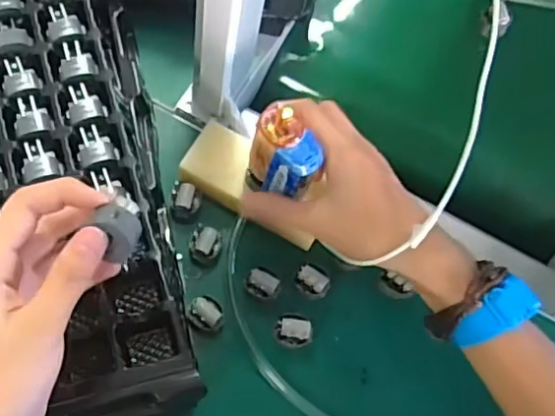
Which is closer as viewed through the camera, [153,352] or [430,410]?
[153,352]

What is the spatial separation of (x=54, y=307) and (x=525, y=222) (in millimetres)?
499

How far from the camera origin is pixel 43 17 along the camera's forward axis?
0.402 metres

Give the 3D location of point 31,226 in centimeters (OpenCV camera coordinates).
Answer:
(-11.4, 0.8, 26.0)

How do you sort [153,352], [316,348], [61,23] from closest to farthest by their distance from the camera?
[153,352] < [61,23] < [316,348]

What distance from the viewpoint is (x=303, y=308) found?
45.7cm

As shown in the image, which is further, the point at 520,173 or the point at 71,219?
the point at 520,173

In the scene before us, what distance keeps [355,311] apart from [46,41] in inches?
11.70

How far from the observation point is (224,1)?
0.393 meters

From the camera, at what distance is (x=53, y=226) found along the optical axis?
0.930 feet

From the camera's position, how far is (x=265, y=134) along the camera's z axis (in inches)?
15.91

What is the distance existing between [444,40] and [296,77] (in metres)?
0.206

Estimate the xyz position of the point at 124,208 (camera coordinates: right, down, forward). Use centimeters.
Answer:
(-7.2, 0.0, 27.0)

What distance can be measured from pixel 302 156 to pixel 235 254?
0.347 ft

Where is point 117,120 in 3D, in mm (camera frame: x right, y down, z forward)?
(-103, -56, 375)

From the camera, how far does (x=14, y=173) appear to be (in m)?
0.359

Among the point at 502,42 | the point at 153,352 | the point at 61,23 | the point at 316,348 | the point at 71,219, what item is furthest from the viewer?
the point at 502,42

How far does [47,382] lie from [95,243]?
7.0 cm

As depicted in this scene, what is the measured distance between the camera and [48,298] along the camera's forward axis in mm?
251

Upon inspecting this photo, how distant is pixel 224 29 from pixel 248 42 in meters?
0.066

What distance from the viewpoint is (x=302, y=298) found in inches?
18.11

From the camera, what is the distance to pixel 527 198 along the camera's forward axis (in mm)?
616

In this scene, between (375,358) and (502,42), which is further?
(502,42)
